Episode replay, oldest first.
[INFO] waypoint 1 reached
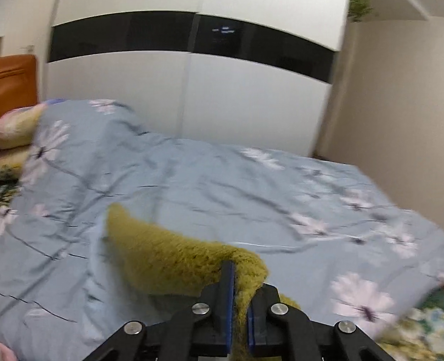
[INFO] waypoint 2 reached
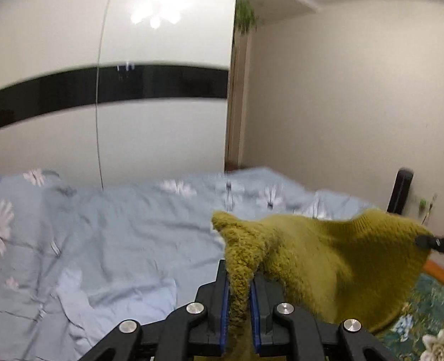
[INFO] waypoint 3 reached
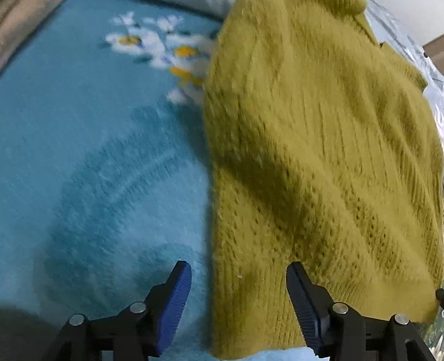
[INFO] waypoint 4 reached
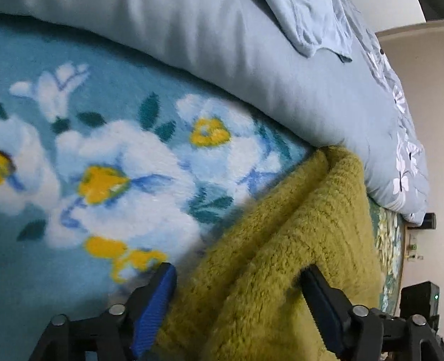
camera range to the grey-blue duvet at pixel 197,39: 0.1 metres.
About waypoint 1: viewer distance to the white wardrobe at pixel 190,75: 1.3 metres.
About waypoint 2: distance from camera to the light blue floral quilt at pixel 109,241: 0.7 metres.
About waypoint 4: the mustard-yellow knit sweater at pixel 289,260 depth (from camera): 0.1 metres.
